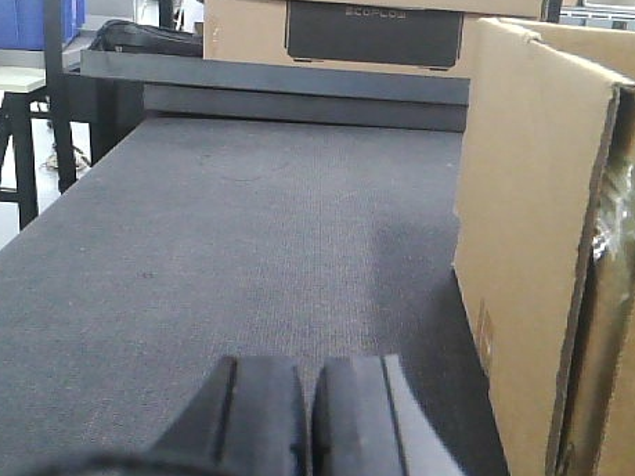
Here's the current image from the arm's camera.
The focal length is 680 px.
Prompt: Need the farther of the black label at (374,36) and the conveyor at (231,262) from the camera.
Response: The black label.

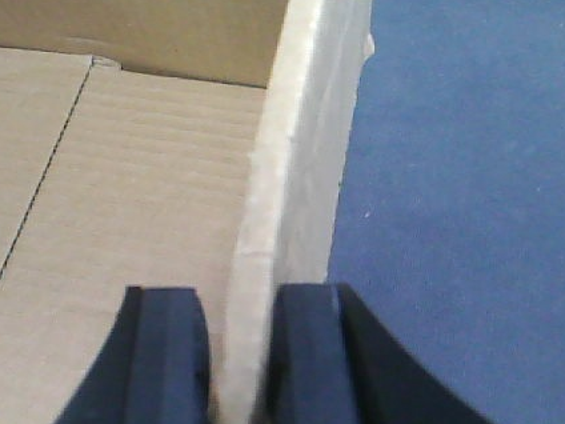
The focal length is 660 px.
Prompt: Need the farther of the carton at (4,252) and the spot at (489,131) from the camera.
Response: The spot at (489,131).

